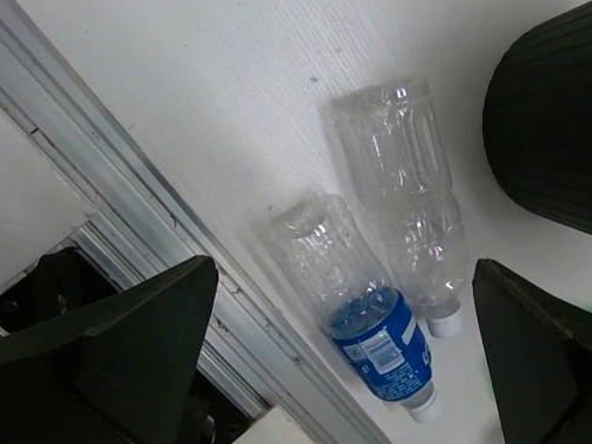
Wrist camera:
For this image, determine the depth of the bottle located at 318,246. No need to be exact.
38 cm
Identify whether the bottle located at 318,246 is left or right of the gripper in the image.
left
